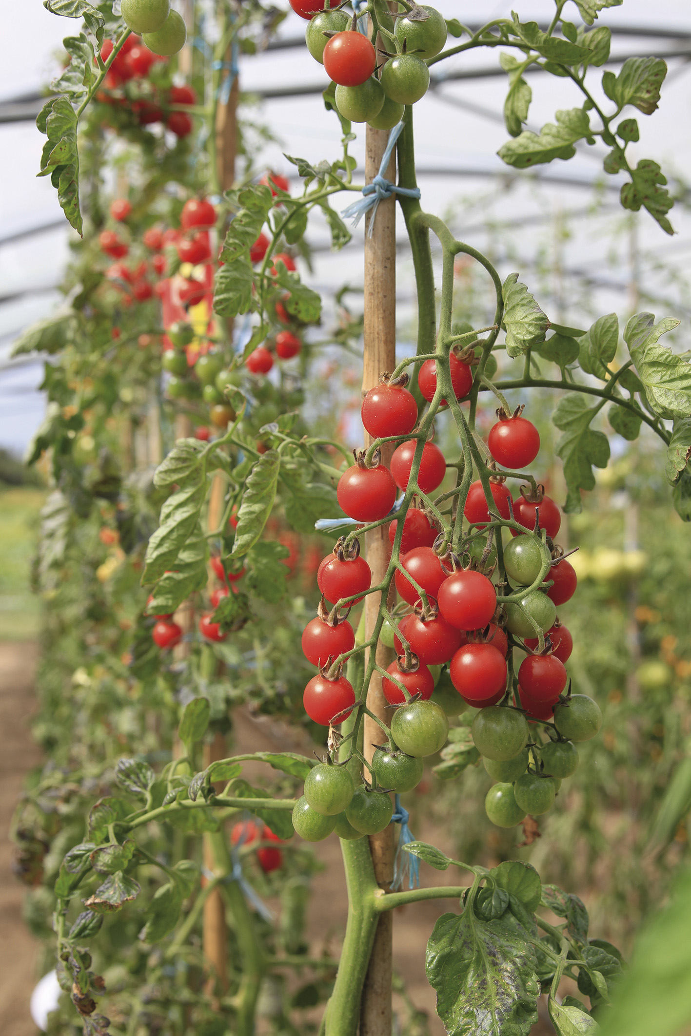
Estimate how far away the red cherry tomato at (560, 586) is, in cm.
49.8
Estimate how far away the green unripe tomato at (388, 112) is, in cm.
51.0
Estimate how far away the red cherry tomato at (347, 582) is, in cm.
47.6
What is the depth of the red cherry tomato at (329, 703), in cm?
46.3
